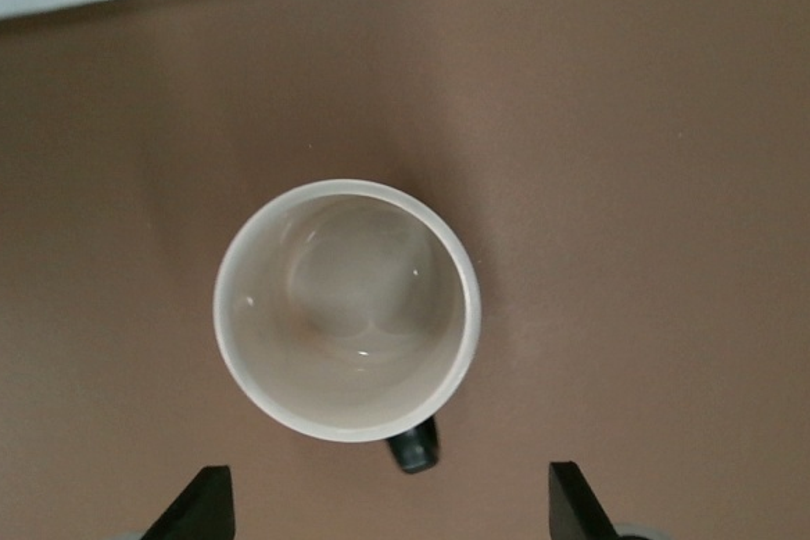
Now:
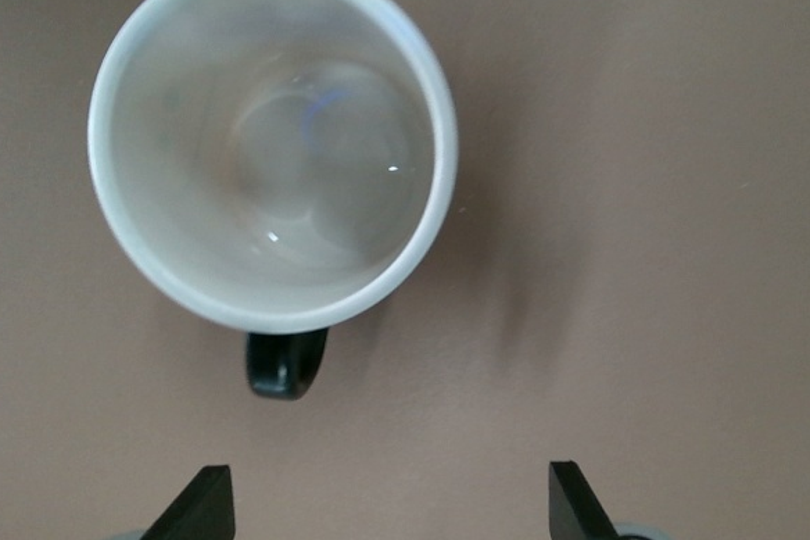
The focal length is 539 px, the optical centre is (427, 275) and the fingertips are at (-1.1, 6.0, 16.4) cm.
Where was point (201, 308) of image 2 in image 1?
[349, 438]
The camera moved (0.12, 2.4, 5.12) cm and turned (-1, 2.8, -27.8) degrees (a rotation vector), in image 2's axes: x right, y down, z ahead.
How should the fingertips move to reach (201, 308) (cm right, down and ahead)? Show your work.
Match in image 1: (349, 438)
Lens distortion: small
Without the rotation = (349, 438) rotated by (1, -2.8, 27.8) degrees = (258, 368)
Parallax in y = 368 - 308 = 60 px
Pixels from centre = 368 - 275 = 93 px
Depth = (focal length * move down - pixels from centre * move ahead) / parallax = (539 * 2.4 - 93 * 5.12) / 60 = (1293.6 - 476.16) / 60 = 817.44 / 60 = 13.6 cm
Right of the camera = (x - centre x) * depth / focal length = (201 - 427) * 13.6 / 539 = -5.7 cm
Down from the camera = (y - centre y) * depth / focal length = (308 - 275) * 13.6 / 539 = 0.8 cm
From the fingertips = (right, down, depth) - fingertips = (-5.7, 0.8, 13.6) - (-1.1, 6.0, 16.4) = (-4.6, -5.2, -2.8) cm
Would closing now pinch that exact spot? no
